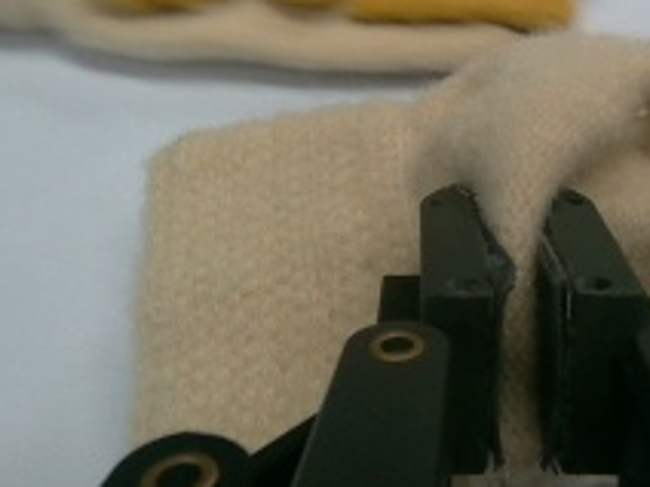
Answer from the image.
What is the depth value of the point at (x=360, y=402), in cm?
Roughly 6.4 cm.
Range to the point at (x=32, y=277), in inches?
Roughly 6.9 in.
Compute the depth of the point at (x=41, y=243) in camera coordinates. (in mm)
Roughly 180 mm.
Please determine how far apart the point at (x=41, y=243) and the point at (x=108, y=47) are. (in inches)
Roughly 2.3 in.
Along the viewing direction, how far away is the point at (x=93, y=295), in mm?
Roughly 171 mm.
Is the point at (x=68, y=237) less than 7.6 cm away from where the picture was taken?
No.
